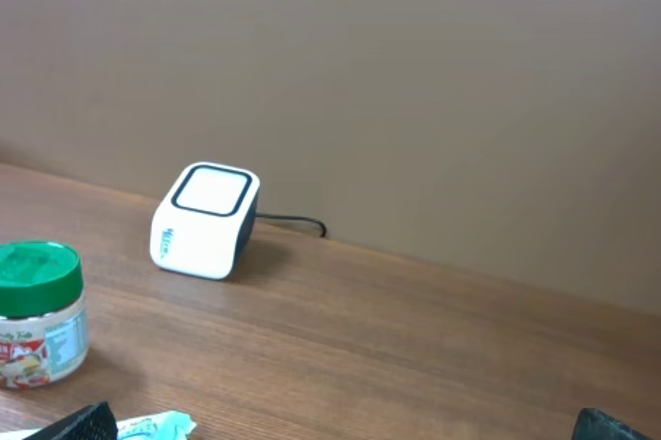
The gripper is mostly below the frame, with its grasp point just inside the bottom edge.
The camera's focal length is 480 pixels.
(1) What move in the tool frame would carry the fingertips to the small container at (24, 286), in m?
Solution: left: 0.199, down: 0.067 and forward: 0.185
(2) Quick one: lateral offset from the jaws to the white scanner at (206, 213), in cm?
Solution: left: 14.3
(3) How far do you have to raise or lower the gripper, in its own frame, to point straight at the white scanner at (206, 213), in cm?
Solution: down: 9.1
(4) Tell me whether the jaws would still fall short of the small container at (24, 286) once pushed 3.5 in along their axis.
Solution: Yes
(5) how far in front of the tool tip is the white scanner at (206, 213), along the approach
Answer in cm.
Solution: 39.0
